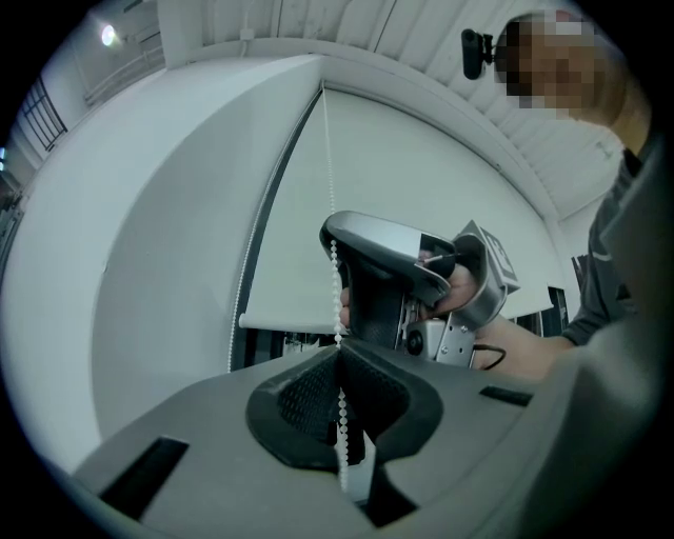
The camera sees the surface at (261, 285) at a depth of 25.3cm.
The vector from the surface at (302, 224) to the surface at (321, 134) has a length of 37.9cm.
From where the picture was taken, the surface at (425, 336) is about 9.7cm away.
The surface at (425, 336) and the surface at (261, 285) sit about 24.7cm from each other.
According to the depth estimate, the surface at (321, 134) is 42.9cm from the camera.
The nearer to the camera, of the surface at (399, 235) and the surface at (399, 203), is the surface at (399, 235).
